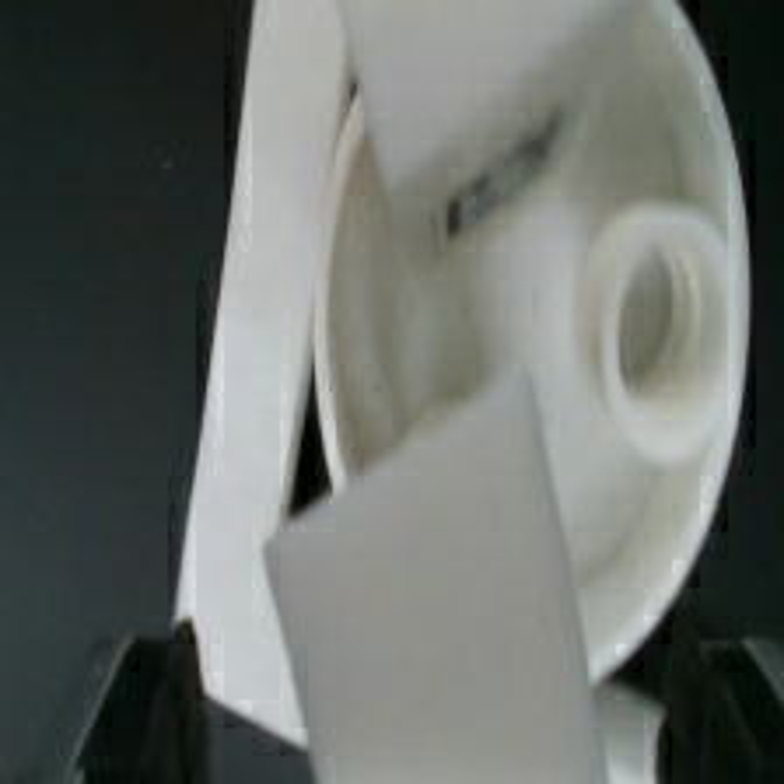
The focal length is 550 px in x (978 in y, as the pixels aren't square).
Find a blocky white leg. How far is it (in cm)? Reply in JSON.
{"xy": [439, 596], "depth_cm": 7.1}
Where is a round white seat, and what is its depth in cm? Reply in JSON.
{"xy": [526, 246], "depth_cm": 15.1}
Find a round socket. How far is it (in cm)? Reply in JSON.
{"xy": [666, 334], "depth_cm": 15.3}
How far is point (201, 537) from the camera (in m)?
0.14
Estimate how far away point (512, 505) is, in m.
0.07
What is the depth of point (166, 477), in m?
0.17
